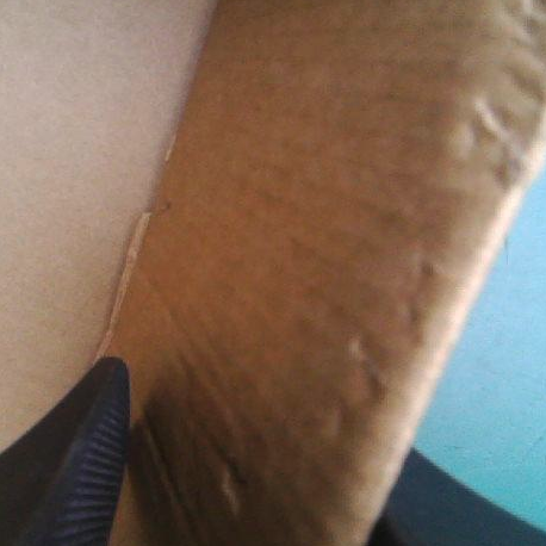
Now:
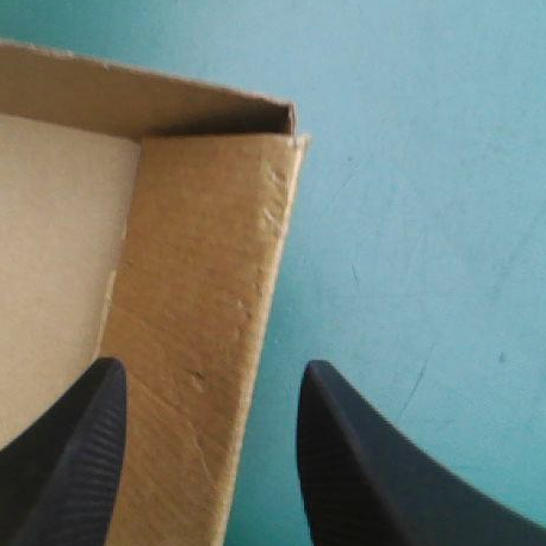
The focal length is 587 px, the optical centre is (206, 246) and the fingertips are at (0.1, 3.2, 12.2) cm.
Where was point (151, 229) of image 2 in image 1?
[207, 145]
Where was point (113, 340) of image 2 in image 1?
[127, 330]
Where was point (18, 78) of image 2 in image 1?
out of view
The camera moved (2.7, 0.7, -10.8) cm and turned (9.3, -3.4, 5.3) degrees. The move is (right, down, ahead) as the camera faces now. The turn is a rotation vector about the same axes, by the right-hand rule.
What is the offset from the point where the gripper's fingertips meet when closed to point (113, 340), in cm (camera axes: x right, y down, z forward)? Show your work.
In image 1: (127, 330)
Lens distortion: small
Corrected for the turn = (127, 330) rotated by (-9.3, 3.4, -5.3) degrees = (173, 435)
Shift in y = 435 − 340 = 95 px
Pixels from centre = 435 − 246 = 189 px
Depth = (focal length × move down − pixels from centre × move ahead) ÷ shift = (587 × 0.7 − 189 × (-10.8)) ÷ 95 = (410.9 − (-2041.2)) ÷ 95 = 2452.1 ÷ 95 = 25.8 cm
Right of the camera = (x − centre x) × depth ÷ focal length = (113 − 206) × 25.8 ÷ 587 = -4.1 cm
Down from the camera = (y − centre y) × depth ÷ focal length = (340 − 246) × 25.8 ÷ 587 = 4.1 cm
From the fingertips = (right, down, depth) − fingertips = (-4.1, 4.1, 25.8) − (0.1, 3.2, 12.2) = (-4.2, 0.9, 13.6) cm
Is that point where the fingertips would close? no
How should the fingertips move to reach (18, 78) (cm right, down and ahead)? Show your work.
In image 1: out of view, so can't triangulate
Depth by eye ≈ 20.7 cm
Right of the camera = (x − centre x) × depth ÷ focal length = (18 − 206) × 20.7 ÷ 587 = -6.6 cm
Down from the camera = (y − centre y) × depth ÷ focal length = (78 − 246) × 20.7 ÷ 587 = -5.9 cm
From the fingertips = (right, down, depth) − fingertips = (-6.6, -5.9, 20.7) − (0.1, 3.2, 12.2) = (-6.7, -9.1, 8.5) cm
Is that point where the fingertips would close? no
